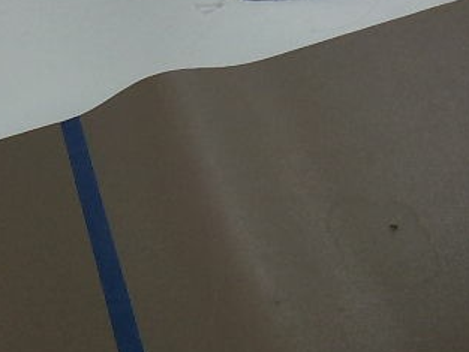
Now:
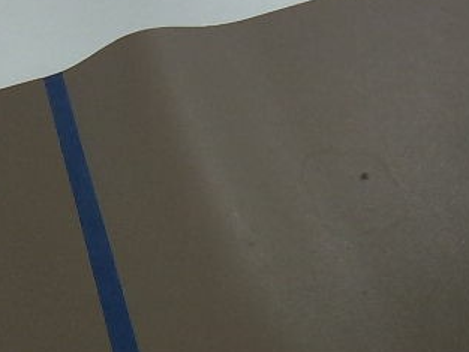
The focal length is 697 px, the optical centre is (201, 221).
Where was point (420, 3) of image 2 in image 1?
[447, 40]
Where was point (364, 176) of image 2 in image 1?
[394, 226]
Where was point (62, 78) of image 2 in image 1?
[79, 123]
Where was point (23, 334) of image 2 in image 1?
out of view
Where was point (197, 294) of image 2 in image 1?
out of view
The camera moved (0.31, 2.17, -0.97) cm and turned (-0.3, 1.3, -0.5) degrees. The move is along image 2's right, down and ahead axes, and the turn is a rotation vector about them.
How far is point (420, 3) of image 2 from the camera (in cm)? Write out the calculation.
Same point in image 1: (447, 40)
Lens distortion: small
With the camera's turn undone = (447, 40) rotated by (0.3, -1.3, 0.5) degrees = (431, 40)
Disparity in y = 40 − 3 = 37 px
Pixels from centre = 40 − 221 = -181 px
Depth = (focal length × move down − pixels from centre × move ahead) ÷ disparity = (697 × 2.17 − (-181) × (-0.97)) ÷ 37 = (1512.49 − 175.57) ÷ 37 = 1336.92 ÷ 37 = 36.1 cm
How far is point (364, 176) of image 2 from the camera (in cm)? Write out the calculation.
Same point in image 1: (394, 226)
Lens distortion: small
With the camera's turn undone = (394, 226) rotated by (0.3, -1.3, 0.5) degrees = (377, 224)
Disparity in y = 224 − 176 = 48 px
Pixels from centre = 224 − 221 = 3 px
Depth = (focal length × move down − pixels from centre × move ahead) ÷ disparity = (697 × 2.17 − 3 × (-0.97)) ÷ 48 = (1512.49 − (-2.91)) ÷ 48 = 1515.4 ÷ 48 = 31.6 cm
